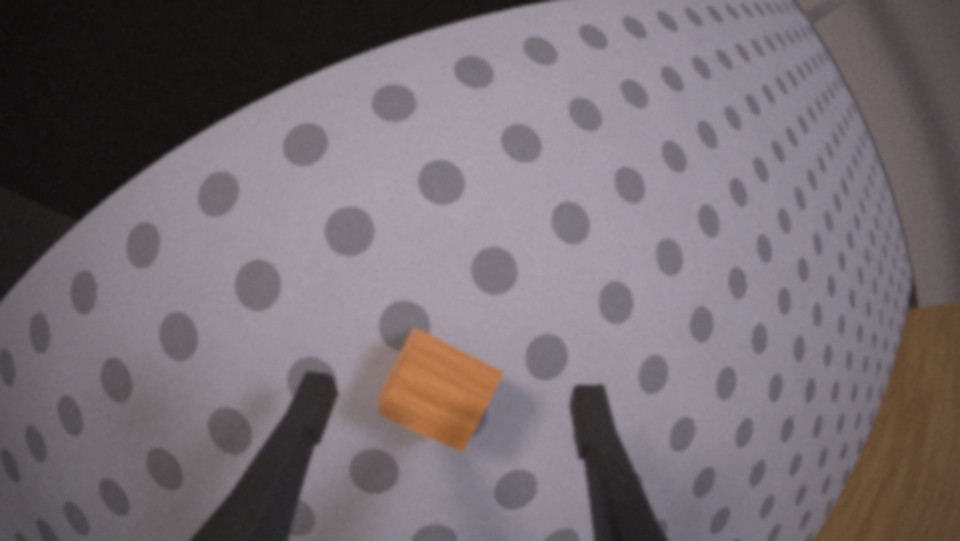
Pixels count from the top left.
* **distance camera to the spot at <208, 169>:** 15cm
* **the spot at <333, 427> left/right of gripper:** Left
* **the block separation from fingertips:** 3cm
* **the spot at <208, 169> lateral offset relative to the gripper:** 13cm left
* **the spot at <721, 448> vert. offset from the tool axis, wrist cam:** 13cm down
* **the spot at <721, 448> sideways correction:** 17cm right
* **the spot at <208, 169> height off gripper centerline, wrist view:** 5cm up
